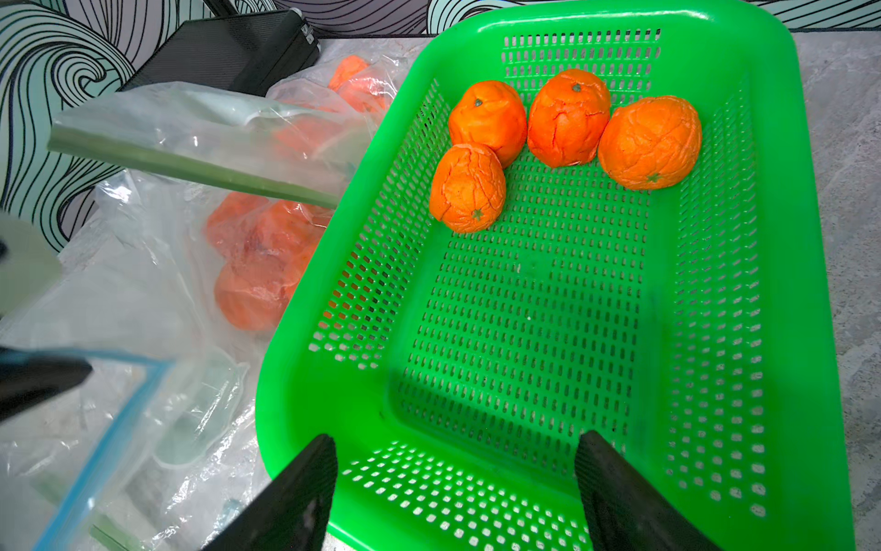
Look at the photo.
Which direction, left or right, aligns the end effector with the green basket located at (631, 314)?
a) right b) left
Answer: a
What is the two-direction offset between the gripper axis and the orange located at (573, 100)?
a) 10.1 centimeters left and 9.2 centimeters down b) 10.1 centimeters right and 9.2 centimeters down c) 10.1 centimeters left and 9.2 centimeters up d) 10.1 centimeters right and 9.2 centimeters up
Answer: d
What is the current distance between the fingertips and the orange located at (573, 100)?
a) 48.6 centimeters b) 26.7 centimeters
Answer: b
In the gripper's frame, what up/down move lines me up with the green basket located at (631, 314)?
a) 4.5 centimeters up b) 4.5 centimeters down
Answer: b
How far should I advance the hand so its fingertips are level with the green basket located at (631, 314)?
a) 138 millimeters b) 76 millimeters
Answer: a
